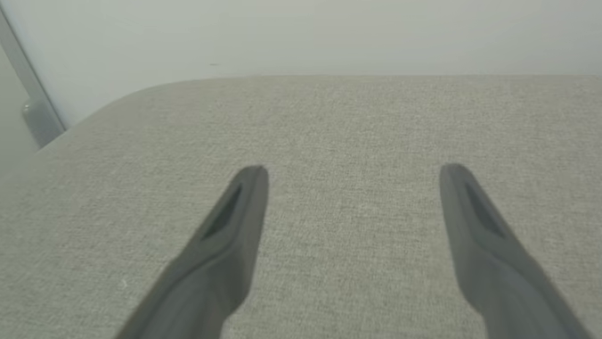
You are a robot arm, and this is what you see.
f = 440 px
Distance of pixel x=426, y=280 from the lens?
19.3 centimeters.

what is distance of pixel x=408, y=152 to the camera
27.4 centimeters.

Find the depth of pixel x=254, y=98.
40.1 centimeters.

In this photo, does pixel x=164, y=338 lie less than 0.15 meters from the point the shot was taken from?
Yes.

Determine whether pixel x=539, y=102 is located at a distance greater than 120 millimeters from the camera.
Yes.

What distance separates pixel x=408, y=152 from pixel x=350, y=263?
9.5 centimeters.

